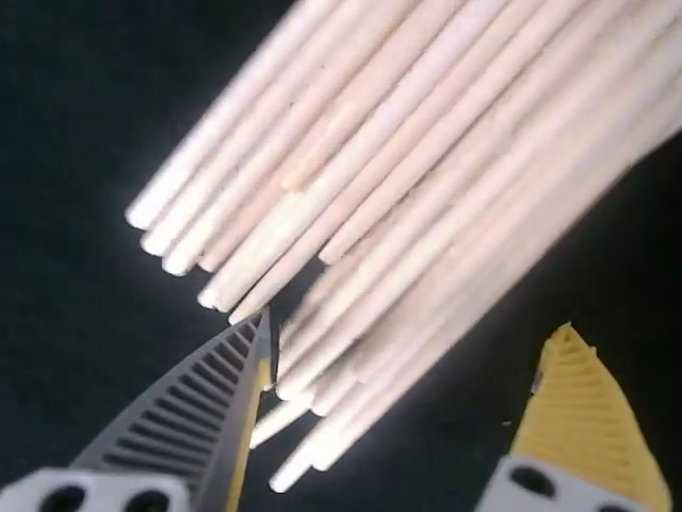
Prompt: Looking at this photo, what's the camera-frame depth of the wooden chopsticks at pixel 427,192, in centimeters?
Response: 10.5 centimeters

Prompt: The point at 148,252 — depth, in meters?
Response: 0.120 meters

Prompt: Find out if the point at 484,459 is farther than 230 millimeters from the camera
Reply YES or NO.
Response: NO

